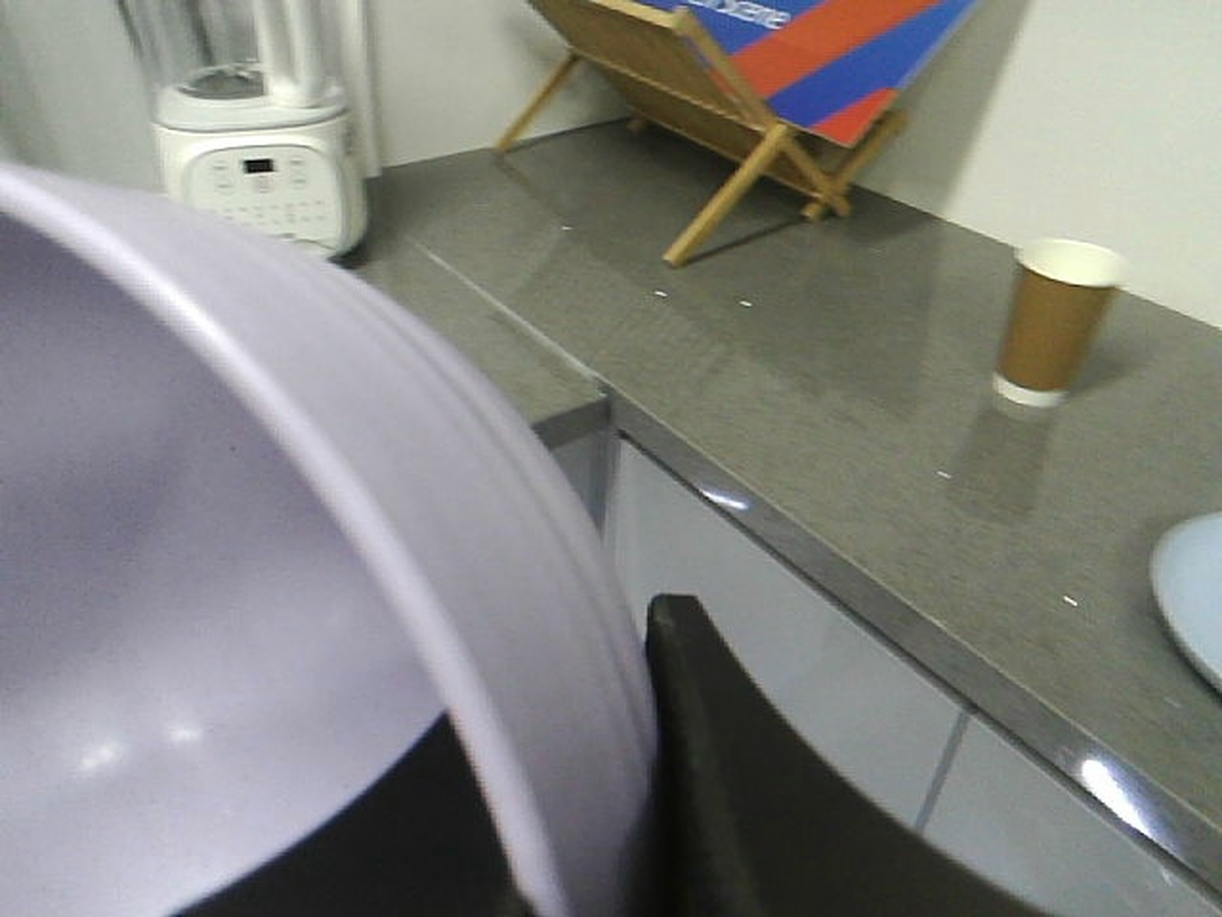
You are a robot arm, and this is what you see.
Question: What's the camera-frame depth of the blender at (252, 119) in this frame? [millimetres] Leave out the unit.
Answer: 949

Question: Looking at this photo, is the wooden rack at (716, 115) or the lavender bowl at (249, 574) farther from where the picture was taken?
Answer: wooden rack

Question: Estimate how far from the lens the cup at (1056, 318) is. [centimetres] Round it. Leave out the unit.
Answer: 80

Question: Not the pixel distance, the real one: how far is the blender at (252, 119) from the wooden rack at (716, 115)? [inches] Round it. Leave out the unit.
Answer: 20

